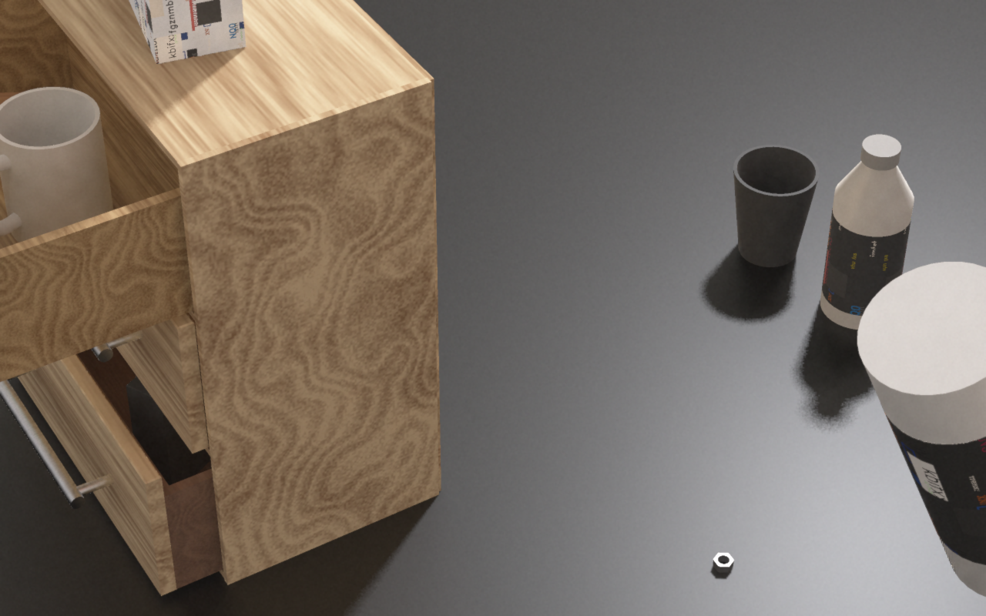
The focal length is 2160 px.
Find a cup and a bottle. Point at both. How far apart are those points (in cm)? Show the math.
Cup: at (773, 202), depth ≈ 176.7 cm
Bottle: at (866, 232), depth ≈ 169.8 cm
Difference across the image ≈ 7.0 cm
Depth difference = 176.7 - 169.8 = 6.9 cm
Distance = √(difference across the image² + depth difference²) = √(7.0² + 6.9²) = 9.8 cm
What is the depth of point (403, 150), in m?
1.398
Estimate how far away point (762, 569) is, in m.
1.562
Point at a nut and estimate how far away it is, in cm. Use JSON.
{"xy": [724, 559], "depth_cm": 156.6}
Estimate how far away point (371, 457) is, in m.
1.553
